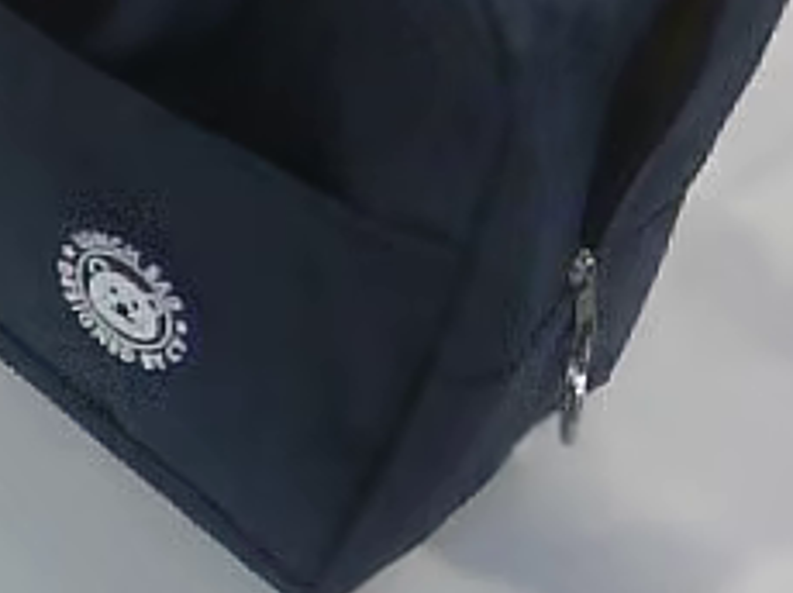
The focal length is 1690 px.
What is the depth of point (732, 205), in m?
0.486
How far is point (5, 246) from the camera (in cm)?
37.8
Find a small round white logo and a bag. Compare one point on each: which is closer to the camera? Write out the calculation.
Small round white logo: pixel (118, 294), depth ≈ 35.6 cm
Bag: pixel (270, 15), depth ≈ 28.7 cm
Comparison: 28.7 < 35.6
Answer: bag
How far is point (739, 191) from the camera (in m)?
0.489
